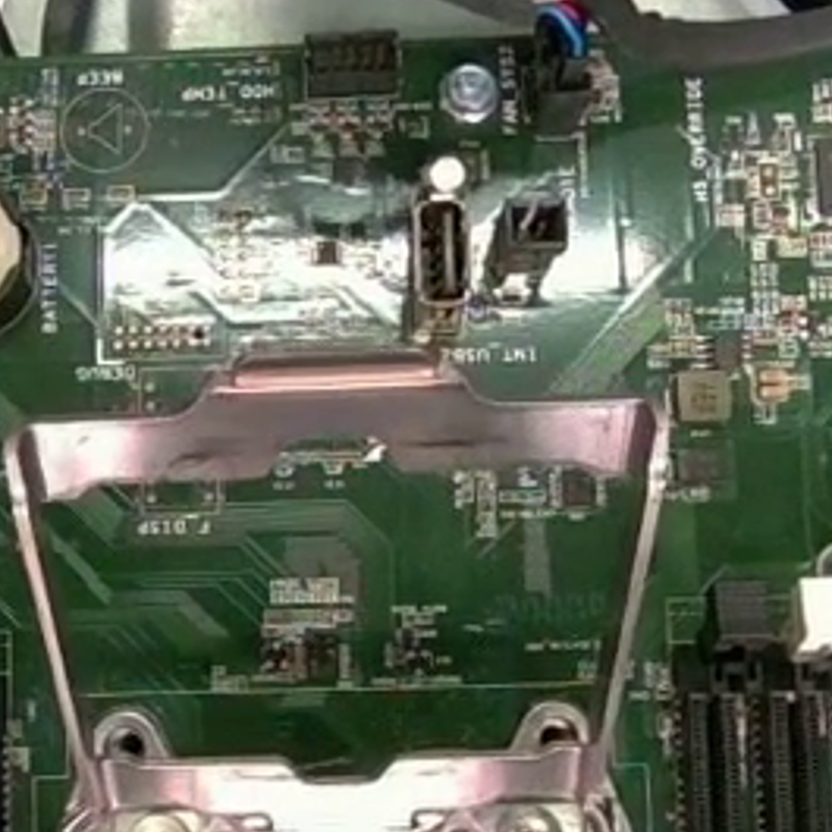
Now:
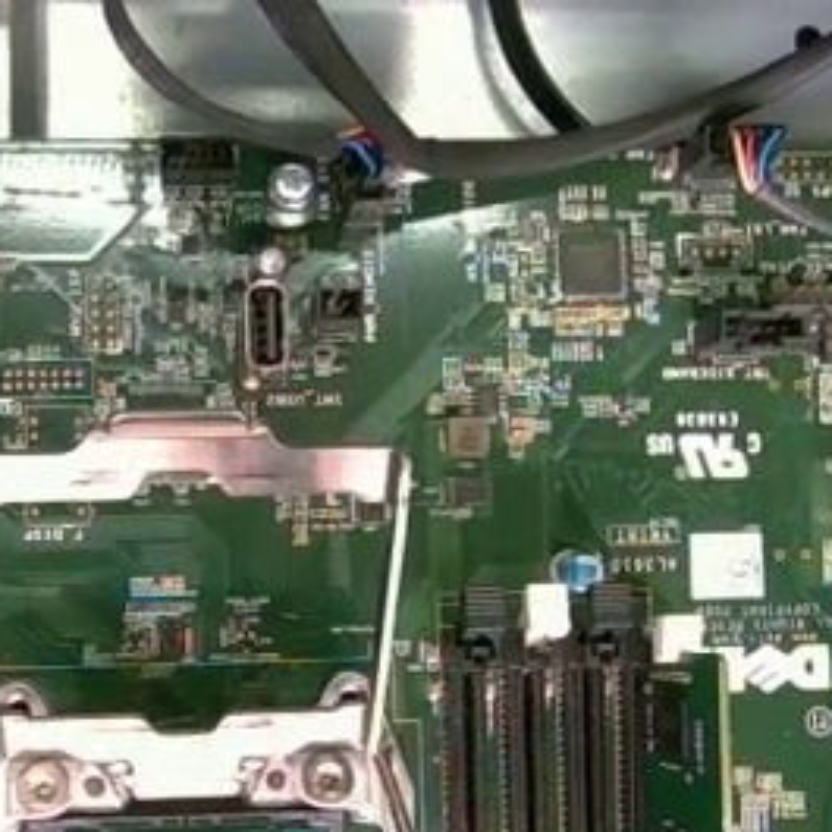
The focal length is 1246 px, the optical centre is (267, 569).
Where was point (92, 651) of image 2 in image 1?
[222, 673]
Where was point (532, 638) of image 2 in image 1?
[806, 651]
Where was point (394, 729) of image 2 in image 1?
[612, 777]
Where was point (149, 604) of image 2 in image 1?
[293, 613]
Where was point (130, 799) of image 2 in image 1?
out of view
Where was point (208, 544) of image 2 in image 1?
[368, 537]
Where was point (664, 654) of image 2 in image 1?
out of view
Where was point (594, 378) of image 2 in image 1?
out of view
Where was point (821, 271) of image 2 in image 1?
out of view
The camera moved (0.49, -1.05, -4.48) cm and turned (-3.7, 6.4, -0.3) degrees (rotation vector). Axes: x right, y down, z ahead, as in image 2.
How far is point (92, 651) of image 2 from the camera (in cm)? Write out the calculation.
In image 1: (222, 673)
Lens distortion: small
Corrected for the turn = (222, 673) rotated by (3.7, -6.4, 0.3) degrees = (81, 592)
Parallax in y = 592 - 651 = -59 px
Pixels from centre = 592 - 569 = 23 px
Depth = (focal length · move down - pixels from centre · move ahead) / parallax = (1246 · (-1.05) - 23 · (-4.48)) / (-59) = (-1308.3 - (-103.04)) / (-59) = -1205.26 / (-59) = 20.4 cm
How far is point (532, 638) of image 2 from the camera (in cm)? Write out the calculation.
In image 1: (806, 651)
Lens distortion: small
Corrected for the turn = (806, 651) rotated by (3.7, -6.4, 0.3) degrees = (647, 571)
Parallax in x = 647 - 532 = 115 px
Pixels from centre = 647 - 267 = 380 px
Depth = (focal length · move right - pixels from centre · move ahead) / parallax = (1246 · 0.49 - 380 · (-4.48)) / 115 = (610.54 - (-1702.4)) / 115 = 2312.94 / 115 = 20.1 cm
